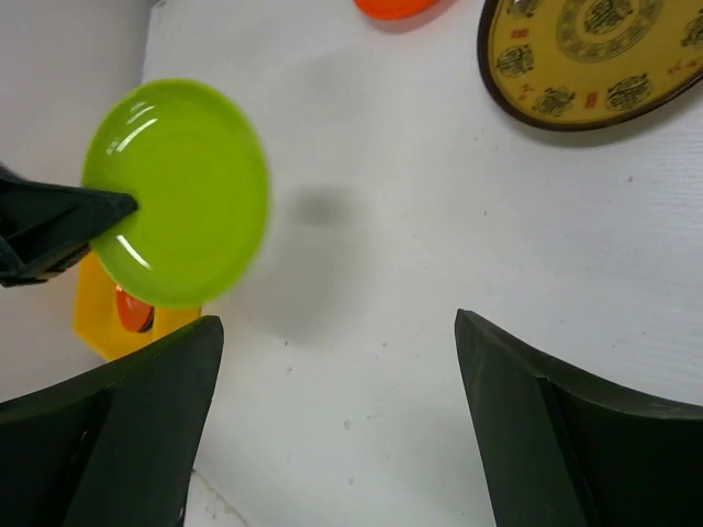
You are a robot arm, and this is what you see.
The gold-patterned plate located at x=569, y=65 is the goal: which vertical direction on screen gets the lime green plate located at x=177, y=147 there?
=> Up
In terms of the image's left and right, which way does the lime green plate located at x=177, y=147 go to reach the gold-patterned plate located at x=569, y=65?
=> Right
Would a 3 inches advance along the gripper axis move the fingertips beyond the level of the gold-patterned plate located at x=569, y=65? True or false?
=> False
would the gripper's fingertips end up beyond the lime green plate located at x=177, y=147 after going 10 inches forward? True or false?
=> True
